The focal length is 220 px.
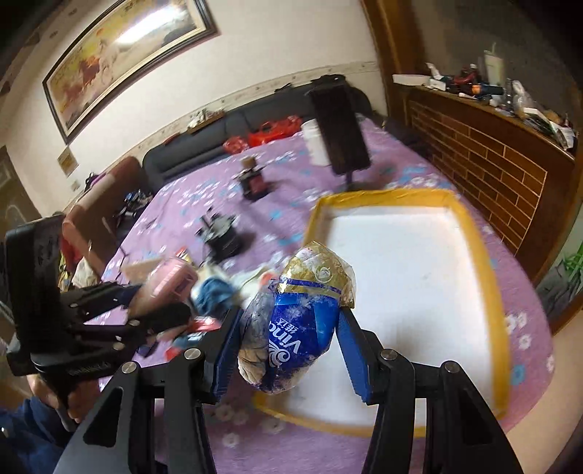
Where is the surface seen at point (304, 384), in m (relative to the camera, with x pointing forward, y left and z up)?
(0.204, -0.017, -0.137)

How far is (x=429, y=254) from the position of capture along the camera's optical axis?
0.260 meters

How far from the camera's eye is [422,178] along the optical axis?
360mm

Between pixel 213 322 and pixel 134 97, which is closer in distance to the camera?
pixel 213 322

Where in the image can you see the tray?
(485, 263)

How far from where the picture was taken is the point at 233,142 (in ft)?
4.226

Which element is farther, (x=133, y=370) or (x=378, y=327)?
(x=378, y=327)

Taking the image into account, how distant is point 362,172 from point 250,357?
0.443m

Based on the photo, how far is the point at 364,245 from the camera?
0.309 m

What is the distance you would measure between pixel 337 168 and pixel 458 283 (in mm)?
263

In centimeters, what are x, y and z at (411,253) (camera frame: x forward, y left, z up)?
(27.2, -16.8, -0.2)

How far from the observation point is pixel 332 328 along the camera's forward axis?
0.109 metres

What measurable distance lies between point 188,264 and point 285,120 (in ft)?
4.475

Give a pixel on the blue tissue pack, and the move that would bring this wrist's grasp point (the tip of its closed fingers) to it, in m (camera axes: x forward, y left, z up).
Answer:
[292, 328], offset (-0.024, -0.001, -0.001)

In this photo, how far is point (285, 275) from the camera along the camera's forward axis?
0.382 feet

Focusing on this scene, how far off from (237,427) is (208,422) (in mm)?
40

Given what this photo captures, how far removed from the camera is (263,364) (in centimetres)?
10.2

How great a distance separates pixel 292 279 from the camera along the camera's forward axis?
0.114m

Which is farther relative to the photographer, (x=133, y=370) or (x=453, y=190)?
(x=453, y=190)
